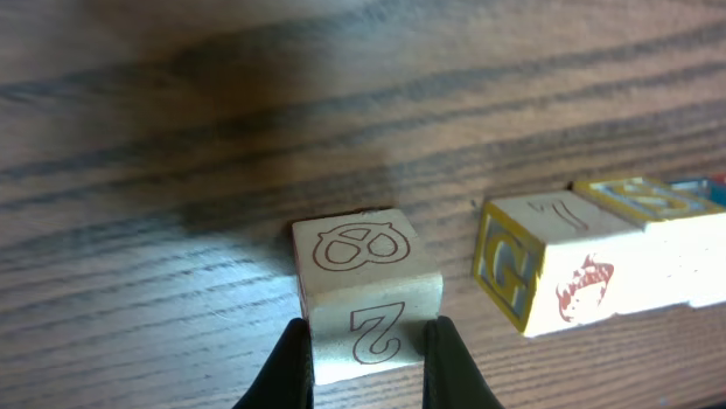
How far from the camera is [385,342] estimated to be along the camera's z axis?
0.287 feet

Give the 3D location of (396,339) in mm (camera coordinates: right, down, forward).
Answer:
(8, 31, 88)

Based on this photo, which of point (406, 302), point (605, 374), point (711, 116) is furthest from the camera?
point (605, 374)

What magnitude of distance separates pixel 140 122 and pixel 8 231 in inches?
1.60

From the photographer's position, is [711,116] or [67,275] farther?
[711,116]

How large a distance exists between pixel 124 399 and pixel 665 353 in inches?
9.26

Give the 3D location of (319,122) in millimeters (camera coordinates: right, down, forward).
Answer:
(-11, -20, 93)

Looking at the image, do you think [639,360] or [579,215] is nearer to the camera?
[579,215]

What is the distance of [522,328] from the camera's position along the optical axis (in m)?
0.103

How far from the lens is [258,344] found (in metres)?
0.119

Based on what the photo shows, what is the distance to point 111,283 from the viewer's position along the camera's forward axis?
3.85 inches

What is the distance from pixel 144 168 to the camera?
0.288 ft

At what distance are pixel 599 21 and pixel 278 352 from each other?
115 millimetres

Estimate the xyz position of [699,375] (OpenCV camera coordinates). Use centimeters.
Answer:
(18.4, 9.4, 20.6)

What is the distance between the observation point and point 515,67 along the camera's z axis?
0.329 feet

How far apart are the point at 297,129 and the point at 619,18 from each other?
9.2 cm

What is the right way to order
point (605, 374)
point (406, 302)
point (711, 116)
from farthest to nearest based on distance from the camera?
point (605, 374), point (711, 116), point (406, 302)

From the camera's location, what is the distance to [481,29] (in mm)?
94

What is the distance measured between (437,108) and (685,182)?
0.104 meters

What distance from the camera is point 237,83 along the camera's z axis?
85 millimetres

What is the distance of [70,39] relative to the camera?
74 mm

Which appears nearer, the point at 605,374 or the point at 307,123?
the point at 307,123

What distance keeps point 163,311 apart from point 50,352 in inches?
1.22
